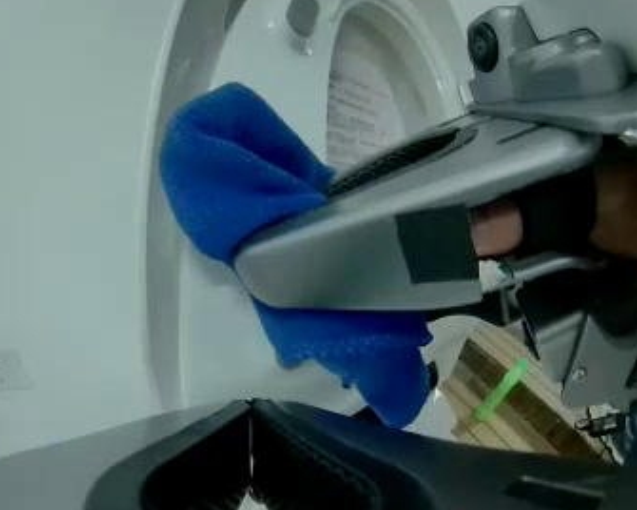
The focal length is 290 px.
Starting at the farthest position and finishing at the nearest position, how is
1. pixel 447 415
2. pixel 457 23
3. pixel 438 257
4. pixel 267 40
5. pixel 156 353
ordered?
pixel 447 415
pixel 457 23
pixel 267 40
pixel 156 353
pixel 438 257

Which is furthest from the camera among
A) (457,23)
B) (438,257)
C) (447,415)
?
(447,415)

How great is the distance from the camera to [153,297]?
0.337 ft

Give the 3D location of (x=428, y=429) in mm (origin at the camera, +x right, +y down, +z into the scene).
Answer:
(157, 232, 358)

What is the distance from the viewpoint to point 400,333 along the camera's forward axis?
0.117 metres

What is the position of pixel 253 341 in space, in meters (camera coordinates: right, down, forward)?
(-0.030, 0.042, 0.131)

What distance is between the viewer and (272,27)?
0.130 metres

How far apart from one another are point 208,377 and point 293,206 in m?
0.085

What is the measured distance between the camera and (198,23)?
105 mm

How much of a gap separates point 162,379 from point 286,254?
0.080 meters

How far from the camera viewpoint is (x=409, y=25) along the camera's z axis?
9.37 inches

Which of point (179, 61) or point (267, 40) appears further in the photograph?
point (267, 40)

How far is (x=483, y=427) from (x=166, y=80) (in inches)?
44.56

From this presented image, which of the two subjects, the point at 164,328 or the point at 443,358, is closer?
the point at 164,328

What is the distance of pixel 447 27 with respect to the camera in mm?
299

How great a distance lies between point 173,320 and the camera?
10.8cm

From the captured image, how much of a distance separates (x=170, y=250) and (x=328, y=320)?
7.0cm

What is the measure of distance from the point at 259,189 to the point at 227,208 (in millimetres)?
15

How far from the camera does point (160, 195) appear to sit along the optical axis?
10.0cm

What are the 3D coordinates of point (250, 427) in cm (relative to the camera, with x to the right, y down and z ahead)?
(-2.0, 5.5, 8.1)

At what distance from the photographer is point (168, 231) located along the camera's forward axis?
0.105 meters

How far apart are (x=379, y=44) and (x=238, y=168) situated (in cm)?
25.6

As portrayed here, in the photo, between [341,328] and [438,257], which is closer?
[438,257]
